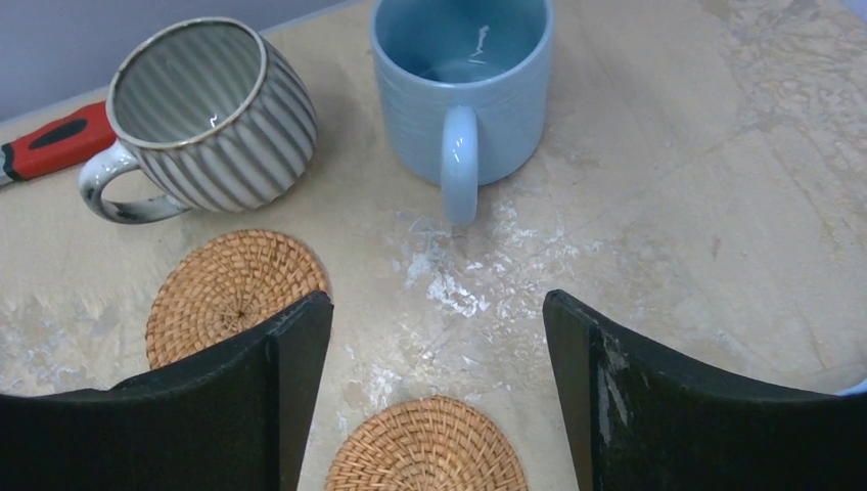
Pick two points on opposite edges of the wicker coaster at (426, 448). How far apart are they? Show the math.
True span ≈ 8.4 cm
Edge pixels: (344, 442), (508, 442)
Span in the image = 508 - 344 = 164 px
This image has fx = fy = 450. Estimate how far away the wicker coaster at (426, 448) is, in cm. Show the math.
Distance = focal length * true span / span in the image = 450 * 8.4 / 164 = 23.0 cm
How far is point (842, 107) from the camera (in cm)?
28.2
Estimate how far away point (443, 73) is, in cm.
29.8
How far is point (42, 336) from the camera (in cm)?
26.0
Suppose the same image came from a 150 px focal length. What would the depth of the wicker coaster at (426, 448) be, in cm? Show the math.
Distance = focal length * true span / span in the image = 150 * 8.4 / 164 = 7.7 cm
